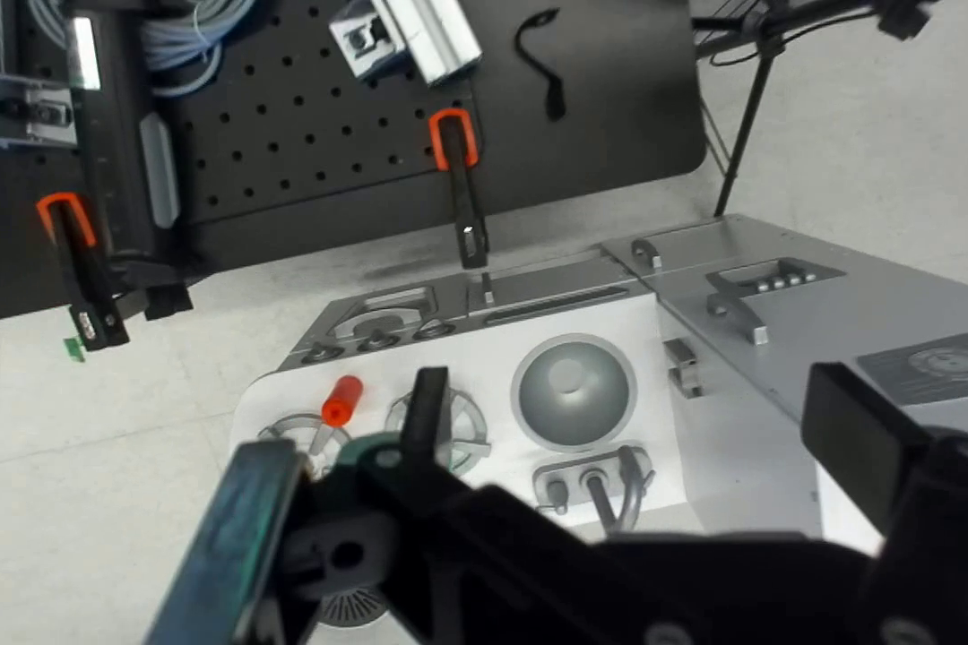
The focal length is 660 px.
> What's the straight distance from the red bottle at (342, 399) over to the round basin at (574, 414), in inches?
11.9 in or so.
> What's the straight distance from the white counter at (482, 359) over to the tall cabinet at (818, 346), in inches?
16.1 in or so.
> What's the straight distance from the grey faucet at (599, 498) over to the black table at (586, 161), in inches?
20.4 in or so.
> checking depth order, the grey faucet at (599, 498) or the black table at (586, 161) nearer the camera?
That would be the black table.
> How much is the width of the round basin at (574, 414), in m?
0.158 m, roughly.
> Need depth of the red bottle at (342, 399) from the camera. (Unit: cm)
The red bottle at (342, 399) sits about 76.2 cm away.
